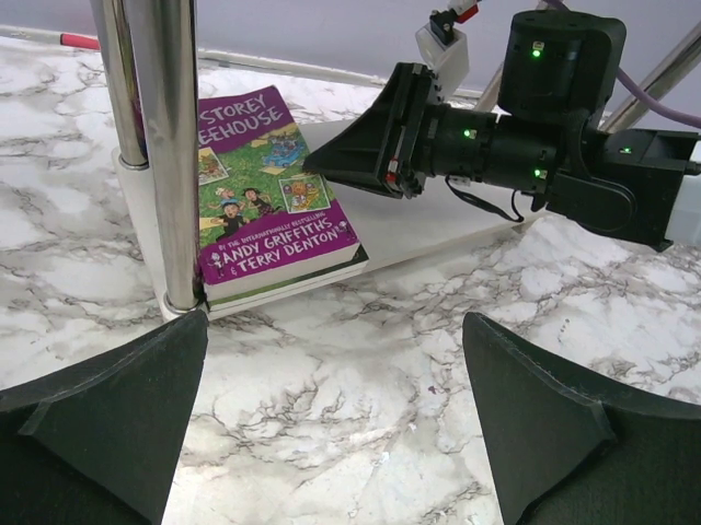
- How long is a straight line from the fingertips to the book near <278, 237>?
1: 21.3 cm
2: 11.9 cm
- 1
